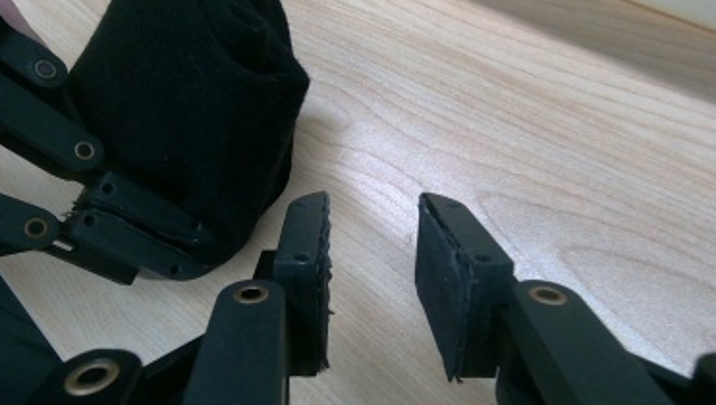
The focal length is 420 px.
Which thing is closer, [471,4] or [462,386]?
[462,386]

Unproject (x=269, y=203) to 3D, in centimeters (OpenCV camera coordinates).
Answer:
(-3.2, 0.0, 14.8)

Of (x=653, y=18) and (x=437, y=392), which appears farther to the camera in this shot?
(x=653, y=18)

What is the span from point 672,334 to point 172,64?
0.15 m

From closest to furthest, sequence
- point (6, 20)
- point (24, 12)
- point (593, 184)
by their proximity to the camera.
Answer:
point (6, 20) < point (593, 184) < point (24, 12)

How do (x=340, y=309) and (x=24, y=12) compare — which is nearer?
(x=340, y=309)

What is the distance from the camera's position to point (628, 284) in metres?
0.12

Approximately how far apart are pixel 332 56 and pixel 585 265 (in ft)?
0.38

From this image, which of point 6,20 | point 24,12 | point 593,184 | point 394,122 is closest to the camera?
point 6,20

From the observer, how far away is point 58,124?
10.4cm

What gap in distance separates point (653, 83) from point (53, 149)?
179mm

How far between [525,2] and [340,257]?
0.384ft

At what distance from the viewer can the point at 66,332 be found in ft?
0.49

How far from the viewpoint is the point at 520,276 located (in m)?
0.13

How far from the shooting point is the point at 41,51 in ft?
0.34

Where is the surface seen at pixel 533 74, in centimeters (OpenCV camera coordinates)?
(6.1, -4.5, 14.8)

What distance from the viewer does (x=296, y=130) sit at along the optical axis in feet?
0.53

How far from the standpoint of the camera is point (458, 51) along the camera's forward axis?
158mm

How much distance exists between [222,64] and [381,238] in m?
0.07

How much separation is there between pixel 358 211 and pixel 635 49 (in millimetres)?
108

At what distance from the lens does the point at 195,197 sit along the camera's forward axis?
121 millimetres

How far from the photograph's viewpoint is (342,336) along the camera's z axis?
0.428 feet

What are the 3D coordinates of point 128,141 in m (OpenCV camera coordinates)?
(-0.064, -0.017, 0.113)
